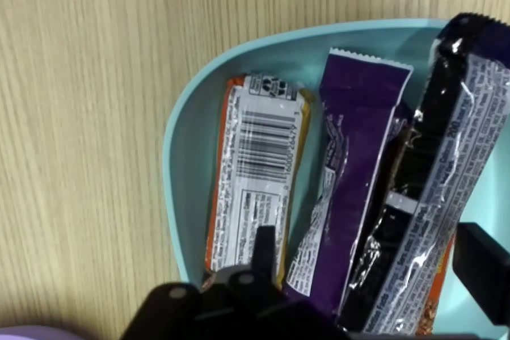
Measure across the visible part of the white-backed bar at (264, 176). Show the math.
Real span: about 3.7 cm
Edges: (217, 168), (293, 181)
Span in pixels = sqrt((293 - 217)^2 + (181 - 168)^2) = 77 px
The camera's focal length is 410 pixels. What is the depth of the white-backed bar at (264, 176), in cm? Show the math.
Distance from the camera = focal length * real span / span in pixels = 410 * 3.7 / 77 = 19.7 cm
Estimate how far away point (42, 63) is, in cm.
22.4
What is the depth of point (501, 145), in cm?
21.4
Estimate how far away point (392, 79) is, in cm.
18.3
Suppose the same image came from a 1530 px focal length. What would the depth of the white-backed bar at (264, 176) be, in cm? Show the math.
Distance from the camera = focal length * real span / span in pixels = 1530 * 3.7 / 77 = 73.5 cm
